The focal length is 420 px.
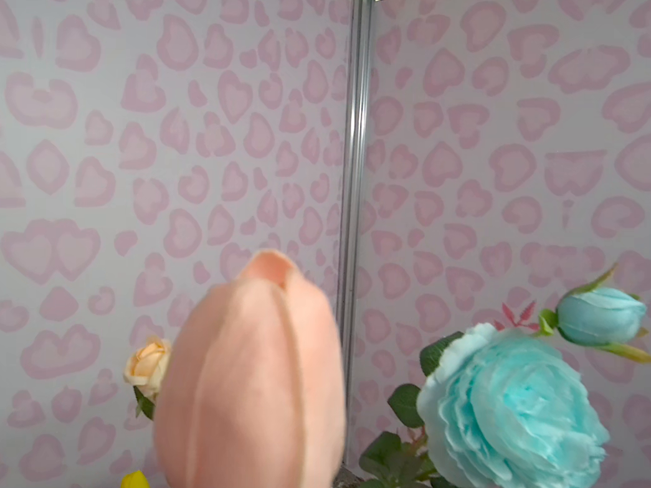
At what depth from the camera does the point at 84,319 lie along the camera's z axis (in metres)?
0.523

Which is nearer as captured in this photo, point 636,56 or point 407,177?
point 636,56

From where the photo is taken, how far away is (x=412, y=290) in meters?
0.883

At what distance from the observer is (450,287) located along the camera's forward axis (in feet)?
2.742

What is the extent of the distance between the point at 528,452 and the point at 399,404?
0.475 ft

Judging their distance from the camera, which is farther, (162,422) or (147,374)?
(147,374)

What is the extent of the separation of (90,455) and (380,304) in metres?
0.618

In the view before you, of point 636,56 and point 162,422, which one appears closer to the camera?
point 162,422

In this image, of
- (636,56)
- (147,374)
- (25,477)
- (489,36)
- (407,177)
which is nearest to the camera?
(147,374)

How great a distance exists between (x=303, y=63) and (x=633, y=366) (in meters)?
0.696

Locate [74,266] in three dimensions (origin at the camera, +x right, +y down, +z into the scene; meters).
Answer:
(-0.336, 0.027, 0.511)

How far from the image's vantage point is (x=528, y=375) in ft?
0.680

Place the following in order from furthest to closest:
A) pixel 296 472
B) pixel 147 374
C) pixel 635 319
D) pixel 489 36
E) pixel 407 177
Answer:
1. pixel 407 177
2. pixel 489 36
3. pixel 147 374
4. pixel 635 319
5. pixel 296 472

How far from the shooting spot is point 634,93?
675 mm

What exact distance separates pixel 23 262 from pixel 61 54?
248 mm

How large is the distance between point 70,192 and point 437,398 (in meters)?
0.502

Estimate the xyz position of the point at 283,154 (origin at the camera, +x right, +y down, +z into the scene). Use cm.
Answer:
(-8.4, -15.4, 79.3)

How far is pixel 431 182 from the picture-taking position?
0.850 metres

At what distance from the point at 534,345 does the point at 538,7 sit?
681 millimetres

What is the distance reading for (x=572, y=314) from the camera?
0.708 feet

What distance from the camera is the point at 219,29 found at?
67.0cm

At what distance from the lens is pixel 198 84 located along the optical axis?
2.120 ft

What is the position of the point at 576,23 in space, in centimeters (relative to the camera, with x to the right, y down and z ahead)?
(35.4, -29.6, 71.2)
